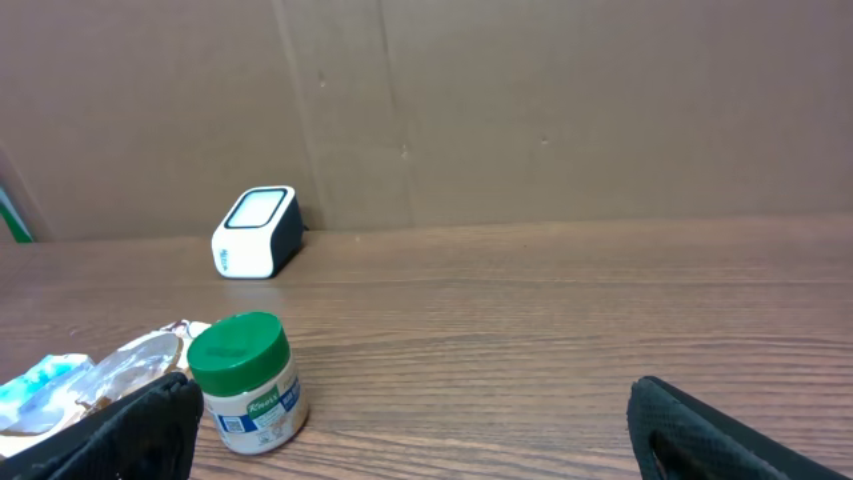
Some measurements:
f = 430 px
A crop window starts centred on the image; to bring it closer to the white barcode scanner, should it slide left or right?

Left

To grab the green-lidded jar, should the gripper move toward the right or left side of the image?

Left

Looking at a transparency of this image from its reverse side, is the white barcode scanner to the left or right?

Right

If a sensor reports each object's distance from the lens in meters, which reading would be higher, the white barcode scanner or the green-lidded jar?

The white barcode scanner

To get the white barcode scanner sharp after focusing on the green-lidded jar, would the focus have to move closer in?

No

